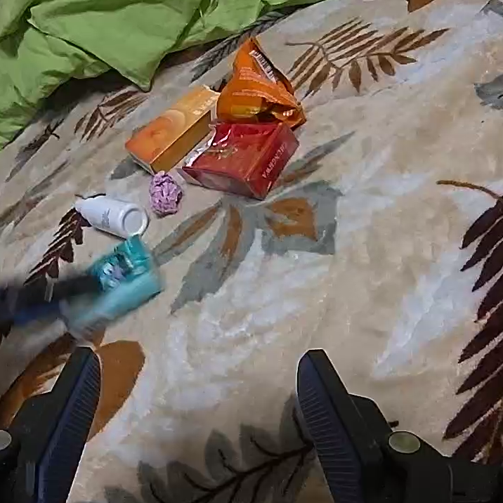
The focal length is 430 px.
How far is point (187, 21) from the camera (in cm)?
53.4
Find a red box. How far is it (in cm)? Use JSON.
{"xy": [244, 158], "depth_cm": 30.3}
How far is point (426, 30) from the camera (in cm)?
31.0
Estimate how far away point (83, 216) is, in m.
0.405
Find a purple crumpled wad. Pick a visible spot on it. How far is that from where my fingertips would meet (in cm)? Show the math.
Where the fingertips would meet: at (201, 360), depth ≈ 12.9 cm
Purple crumpled wad: at (165, 194), depth ≈ 34.4 cm
Forward = object depth − fingertip depth = 34.4 − 12.9 = 21.5 cm
Right of the fingertips ≈ -2.7 cm
Down from the fingertips ≈ -7.4 cm
Distance = √(forward² + right² + down²) = √(21.5² + (-2.7)² + (-7.4)²) = 22.9 cm
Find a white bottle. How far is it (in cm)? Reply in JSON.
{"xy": [109, 213], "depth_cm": 35.0}
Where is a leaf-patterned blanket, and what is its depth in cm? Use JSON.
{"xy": [416, 249], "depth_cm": 19.9}
